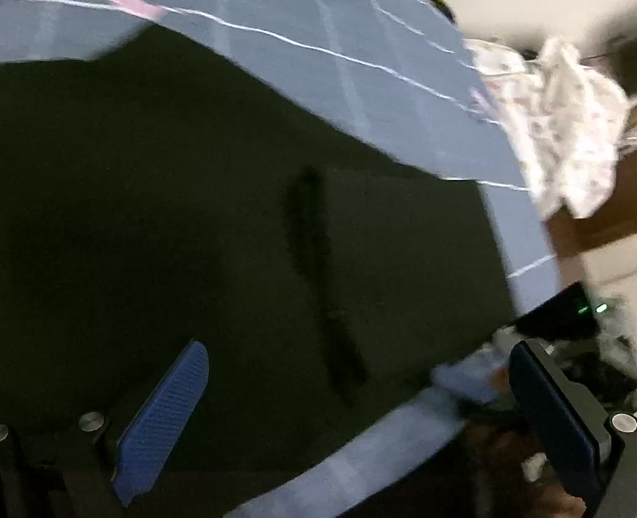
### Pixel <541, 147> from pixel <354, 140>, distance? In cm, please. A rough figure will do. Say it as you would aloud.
ninety-three centimetres

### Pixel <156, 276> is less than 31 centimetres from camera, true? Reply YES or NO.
YES

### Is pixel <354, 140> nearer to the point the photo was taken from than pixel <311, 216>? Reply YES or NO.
NO

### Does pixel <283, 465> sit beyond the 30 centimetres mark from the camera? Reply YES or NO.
NO

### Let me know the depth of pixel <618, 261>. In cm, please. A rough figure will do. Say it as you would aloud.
two hundred ninety-nine centimetres

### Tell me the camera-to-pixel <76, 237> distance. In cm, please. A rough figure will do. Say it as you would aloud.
twelve centimetres

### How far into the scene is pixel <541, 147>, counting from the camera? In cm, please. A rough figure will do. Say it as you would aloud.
ninety-three centimetres

